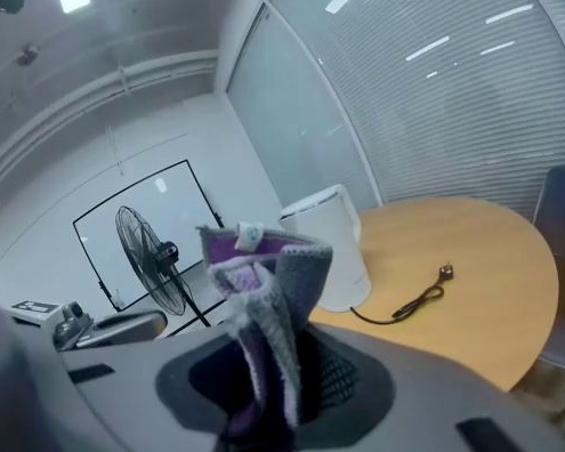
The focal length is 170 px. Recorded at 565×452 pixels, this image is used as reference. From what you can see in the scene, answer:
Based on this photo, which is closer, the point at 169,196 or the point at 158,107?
the point at 169,196

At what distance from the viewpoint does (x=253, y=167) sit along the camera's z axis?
188.6 cm

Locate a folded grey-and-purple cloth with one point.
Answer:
[265, 284]

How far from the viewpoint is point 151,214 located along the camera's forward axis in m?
1.301

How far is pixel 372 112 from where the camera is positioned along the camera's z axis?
0.751m

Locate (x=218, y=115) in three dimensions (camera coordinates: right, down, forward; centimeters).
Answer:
(-77.0, -134.6, 183.5)

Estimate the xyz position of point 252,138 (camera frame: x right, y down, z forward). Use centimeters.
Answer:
(-31.5, -93.9, 173.2)

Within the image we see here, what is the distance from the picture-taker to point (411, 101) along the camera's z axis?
576 millimetres

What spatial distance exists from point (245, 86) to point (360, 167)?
133.1cm

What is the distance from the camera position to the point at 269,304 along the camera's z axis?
0.064m

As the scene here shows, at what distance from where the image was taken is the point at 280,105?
3.956 ft

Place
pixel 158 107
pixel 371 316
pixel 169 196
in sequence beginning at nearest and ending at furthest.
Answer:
pixel 371 316, pixel 169 196, pixel 158 107

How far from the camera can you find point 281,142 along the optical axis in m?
1.412

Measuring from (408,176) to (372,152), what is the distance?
0.768ft

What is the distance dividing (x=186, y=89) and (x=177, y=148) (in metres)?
0.911

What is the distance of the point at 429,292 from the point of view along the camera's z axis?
275 millimetres

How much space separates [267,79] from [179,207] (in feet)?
4.308

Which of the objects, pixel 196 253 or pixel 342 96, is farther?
pixel 196 253
